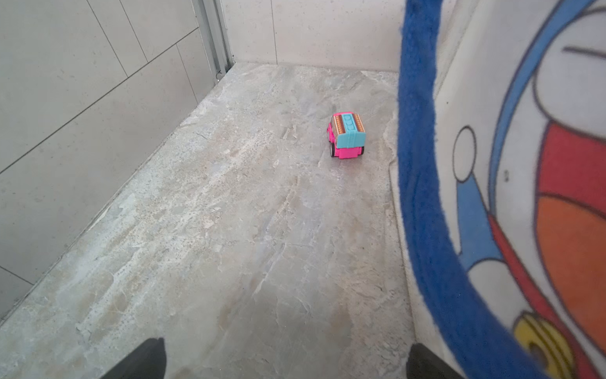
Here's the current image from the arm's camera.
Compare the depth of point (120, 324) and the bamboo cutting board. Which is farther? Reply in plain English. I don't see a bamboo cutting board.
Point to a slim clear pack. I don't see the slim clear pack anywhere in the frame.
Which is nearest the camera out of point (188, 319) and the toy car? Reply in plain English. Checking point (188, 319) against the toy car, the one with less depth is point (188, 319).
